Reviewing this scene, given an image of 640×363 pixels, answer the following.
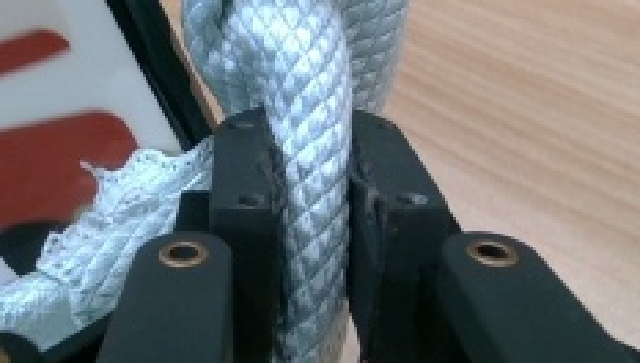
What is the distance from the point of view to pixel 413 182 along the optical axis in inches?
3.26

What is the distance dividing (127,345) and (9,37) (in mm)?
67

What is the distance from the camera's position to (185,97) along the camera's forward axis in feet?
0.299

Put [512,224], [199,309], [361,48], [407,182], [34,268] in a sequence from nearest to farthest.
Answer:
1. [199,309]
2. [407,182]
3. [361,48]
4. [34,268]
5. [512,224]

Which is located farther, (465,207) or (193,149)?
(465,207)

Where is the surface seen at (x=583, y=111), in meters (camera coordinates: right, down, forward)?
(0.111, -0.031, 0.266)

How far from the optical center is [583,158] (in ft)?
0.839

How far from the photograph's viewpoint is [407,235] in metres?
0.078

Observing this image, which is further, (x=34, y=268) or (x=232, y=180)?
(x=34, y=268)

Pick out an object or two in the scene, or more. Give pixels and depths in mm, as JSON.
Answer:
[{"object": "quilted cloth", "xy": [298, 34], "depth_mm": 90}]

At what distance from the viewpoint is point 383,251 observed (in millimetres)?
79

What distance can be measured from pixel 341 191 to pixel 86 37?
0.051m

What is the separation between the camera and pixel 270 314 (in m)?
0.080

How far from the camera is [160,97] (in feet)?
0.341

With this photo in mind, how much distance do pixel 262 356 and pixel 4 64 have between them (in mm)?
68

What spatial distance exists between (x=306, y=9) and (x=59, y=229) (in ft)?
0.224

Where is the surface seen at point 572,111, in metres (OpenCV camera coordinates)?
(0.107, -0.031, 0.267)

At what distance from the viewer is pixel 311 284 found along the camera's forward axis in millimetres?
89
